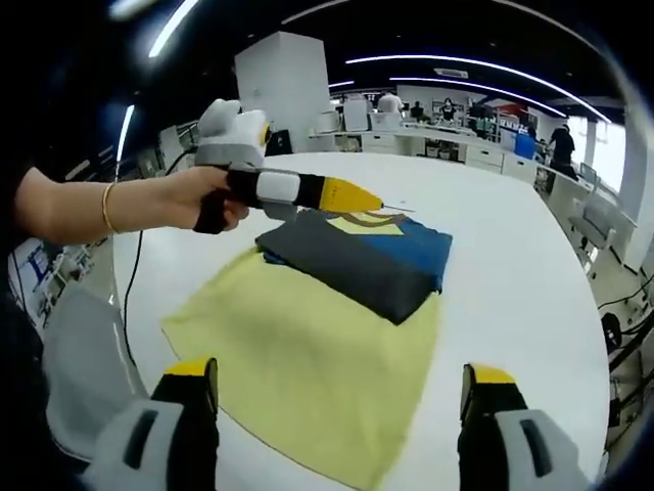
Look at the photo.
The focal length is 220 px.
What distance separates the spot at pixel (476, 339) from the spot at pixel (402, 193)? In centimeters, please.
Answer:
43.7 centimeters
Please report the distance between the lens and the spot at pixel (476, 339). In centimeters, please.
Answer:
20.3 centimeters
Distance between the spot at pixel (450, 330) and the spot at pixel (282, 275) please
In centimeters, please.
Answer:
25.0 centimeters
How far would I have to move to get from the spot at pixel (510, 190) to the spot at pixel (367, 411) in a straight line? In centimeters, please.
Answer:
82.3 centimeters
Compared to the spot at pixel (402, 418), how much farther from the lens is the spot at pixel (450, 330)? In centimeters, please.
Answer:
6.7 centimeters
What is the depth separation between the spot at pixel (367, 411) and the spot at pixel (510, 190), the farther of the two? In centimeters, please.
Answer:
39.4 centimeters
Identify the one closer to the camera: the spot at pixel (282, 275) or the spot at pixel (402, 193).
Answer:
the spot at pixel (282, 275)
